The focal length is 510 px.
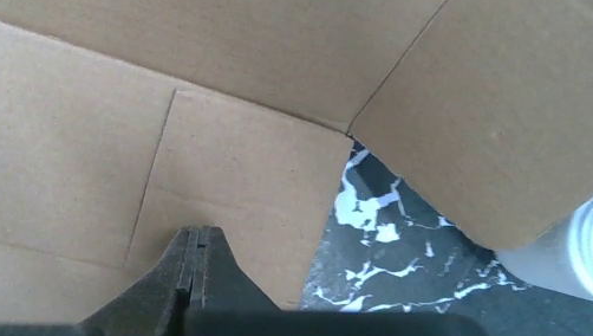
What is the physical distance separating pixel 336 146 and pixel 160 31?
0.204 feet

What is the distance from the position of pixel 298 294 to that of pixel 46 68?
4.01 inches

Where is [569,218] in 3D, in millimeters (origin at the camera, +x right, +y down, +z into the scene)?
(68, 13, 139)

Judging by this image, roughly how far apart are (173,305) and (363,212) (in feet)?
0.329

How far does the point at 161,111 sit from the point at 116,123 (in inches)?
0.51

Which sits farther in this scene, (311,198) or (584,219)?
(311,198)

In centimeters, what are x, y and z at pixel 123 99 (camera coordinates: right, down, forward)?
(-4.8, -1.9, 13.7)

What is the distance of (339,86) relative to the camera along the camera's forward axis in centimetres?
14.7

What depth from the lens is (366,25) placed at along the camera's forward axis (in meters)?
0.133

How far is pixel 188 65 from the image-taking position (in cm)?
13.8

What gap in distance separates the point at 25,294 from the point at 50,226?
22 millimetres

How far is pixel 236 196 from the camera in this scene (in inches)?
6.02

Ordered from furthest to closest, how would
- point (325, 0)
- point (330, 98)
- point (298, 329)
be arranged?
point (330, 98) → point (325, 0) → point (298, 329)

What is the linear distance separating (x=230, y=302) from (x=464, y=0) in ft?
0.279

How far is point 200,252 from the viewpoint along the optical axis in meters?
0.116

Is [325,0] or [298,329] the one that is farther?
[325,0]

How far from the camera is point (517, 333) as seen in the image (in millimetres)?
183

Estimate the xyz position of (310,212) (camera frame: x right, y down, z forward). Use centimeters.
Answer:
(0.4, 1.4, 16.2)

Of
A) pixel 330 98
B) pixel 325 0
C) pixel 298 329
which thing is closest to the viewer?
pixel 298 329

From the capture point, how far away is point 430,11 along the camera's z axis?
129mm

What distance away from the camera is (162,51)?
0.442ft

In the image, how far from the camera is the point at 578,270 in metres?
0.136
